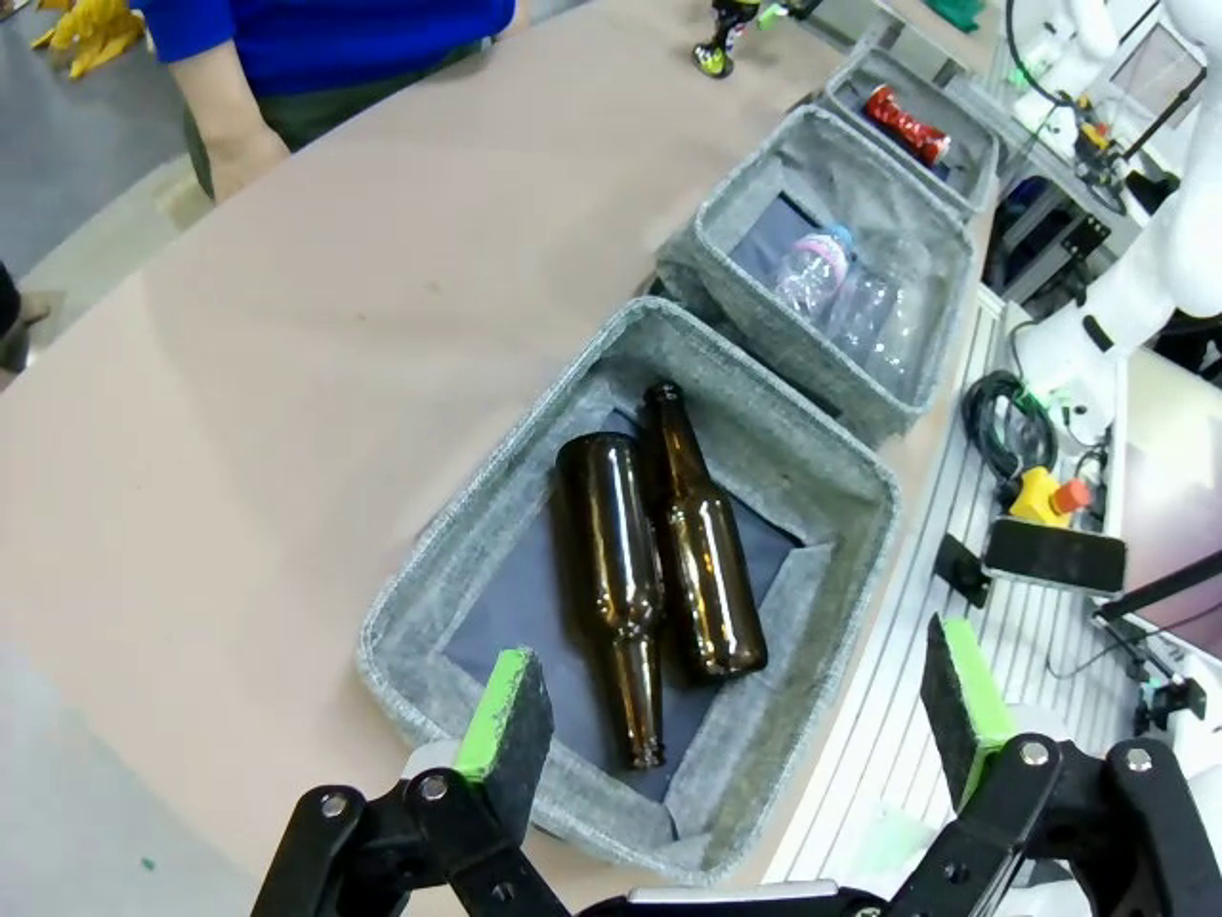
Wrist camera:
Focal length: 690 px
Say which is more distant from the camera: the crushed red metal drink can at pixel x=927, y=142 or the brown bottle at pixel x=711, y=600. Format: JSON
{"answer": "crushed red metal drink can"}
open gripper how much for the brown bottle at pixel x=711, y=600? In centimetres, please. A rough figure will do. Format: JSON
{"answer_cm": 5}
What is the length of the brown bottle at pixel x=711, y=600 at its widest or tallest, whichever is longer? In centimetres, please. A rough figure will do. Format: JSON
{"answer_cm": 19}
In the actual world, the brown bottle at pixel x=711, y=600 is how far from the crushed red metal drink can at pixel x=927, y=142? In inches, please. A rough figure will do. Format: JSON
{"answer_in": 28}
